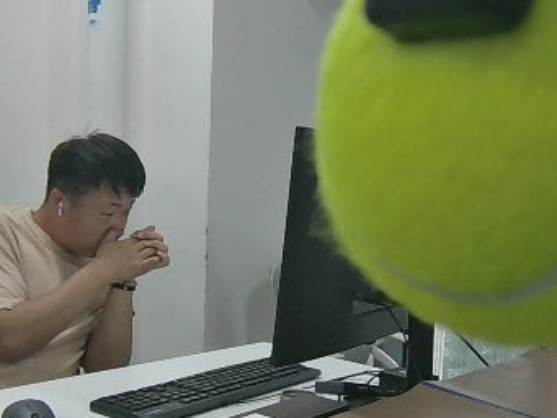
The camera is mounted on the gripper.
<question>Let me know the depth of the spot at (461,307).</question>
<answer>~115 mm</answer>
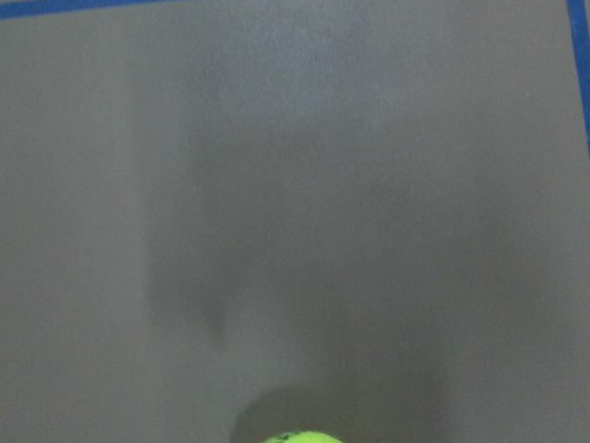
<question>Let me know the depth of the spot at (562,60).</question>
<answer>~244 mm</answer>
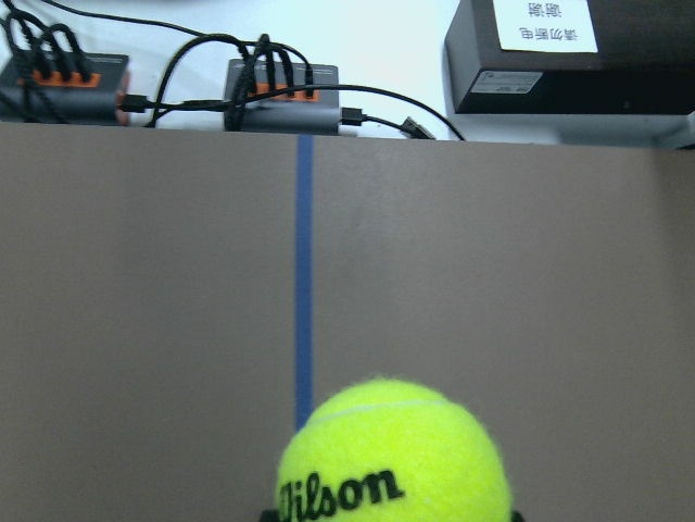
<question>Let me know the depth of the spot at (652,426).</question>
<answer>~298 mm</answer>
